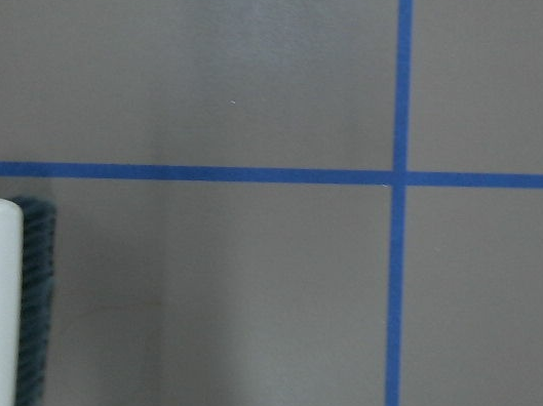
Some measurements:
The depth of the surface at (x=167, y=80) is 325 mm.
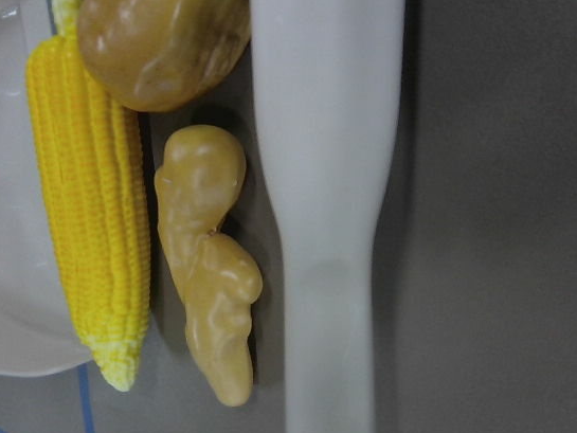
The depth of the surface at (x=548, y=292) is 169 mm.
